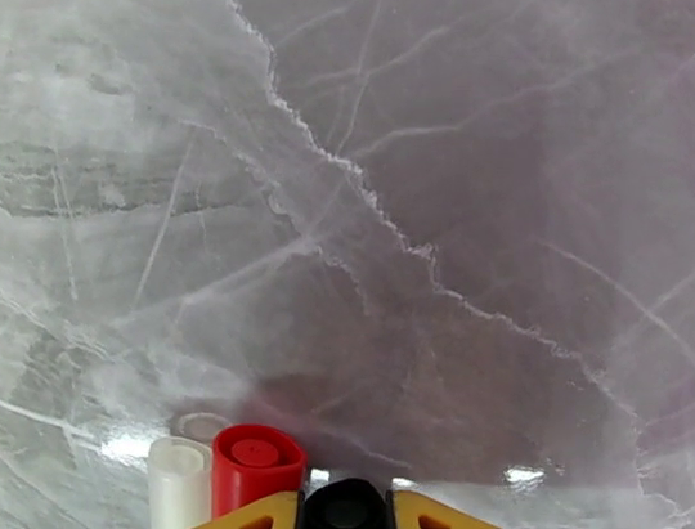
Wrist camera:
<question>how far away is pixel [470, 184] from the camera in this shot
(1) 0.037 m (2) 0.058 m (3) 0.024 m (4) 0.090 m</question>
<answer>4</answer>
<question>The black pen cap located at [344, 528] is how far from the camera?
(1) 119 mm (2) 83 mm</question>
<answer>2</answer>
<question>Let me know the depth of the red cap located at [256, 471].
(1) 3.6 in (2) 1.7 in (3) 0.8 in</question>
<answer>1</answer>
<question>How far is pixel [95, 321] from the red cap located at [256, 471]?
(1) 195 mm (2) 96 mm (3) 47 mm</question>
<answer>3</answer>
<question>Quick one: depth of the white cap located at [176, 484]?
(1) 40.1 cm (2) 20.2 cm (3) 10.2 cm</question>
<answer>3</answer>
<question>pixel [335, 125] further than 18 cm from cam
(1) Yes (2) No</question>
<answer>2</answer>
